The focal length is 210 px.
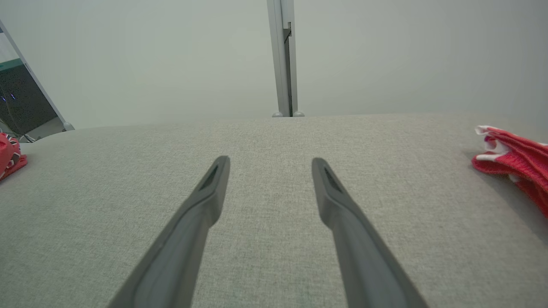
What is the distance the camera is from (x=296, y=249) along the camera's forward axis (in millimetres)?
172

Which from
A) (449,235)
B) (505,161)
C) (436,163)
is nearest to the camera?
(449,235)

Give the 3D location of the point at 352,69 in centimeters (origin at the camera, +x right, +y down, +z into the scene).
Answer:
(22.5, -23.2, 59.0)

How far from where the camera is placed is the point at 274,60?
0.61 m

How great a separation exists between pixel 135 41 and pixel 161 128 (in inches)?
17.33

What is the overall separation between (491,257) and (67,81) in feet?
4.00

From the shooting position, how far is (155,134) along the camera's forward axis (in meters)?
0.40

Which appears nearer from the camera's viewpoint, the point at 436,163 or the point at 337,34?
the point at 436,163

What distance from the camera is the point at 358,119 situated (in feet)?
1.22

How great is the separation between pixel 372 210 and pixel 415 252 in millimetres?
46

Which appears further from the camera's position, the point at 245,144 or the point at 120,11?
the point at 120,11

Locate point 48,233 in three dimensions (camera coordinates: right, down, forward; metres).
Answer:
(-0.244, 0.090, 0.214)

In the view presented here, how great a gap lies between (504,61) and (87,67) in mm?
1292

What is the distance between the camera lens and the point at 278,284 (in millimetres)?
153

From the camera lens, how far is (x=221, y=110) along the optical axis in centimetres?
73.7

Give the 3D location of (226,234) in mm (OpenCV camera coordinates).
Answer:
(-43, 76, 191)

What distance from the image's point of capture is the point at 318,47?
0.58 m

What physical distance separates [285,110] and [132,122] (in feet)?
2.09

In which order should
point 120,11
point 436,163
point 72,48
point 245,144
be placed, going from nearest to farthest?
point 436,163
point 245,144
point 120,11
point 72,48

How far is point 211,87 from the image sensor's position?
0.70 meters

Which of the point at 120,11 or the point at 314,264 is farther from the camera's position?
the point at 120,11

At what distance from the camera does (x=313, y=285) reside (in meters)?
0.15

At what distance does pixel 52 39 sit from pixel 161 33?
452 millimetres
